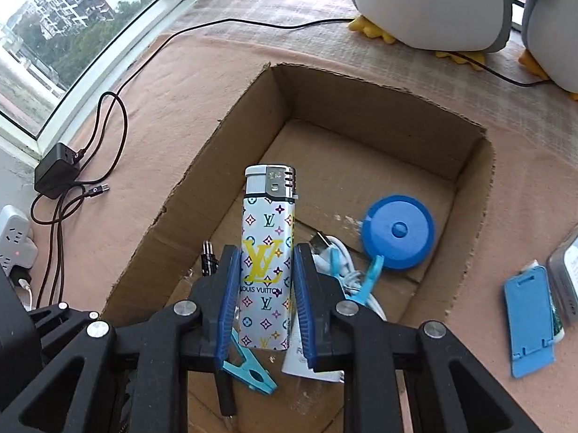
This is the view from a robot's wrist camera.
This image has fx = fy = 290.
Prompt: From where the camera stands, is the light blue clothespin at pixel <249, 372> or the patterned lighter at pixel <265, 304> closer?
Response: patterned lighter

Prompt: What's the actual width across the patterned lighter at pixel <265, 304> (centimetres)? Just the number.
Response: 2

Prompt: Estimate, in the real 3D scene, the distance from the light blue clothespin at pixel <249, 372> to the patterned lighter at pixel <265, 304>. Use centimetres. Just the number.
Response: 9

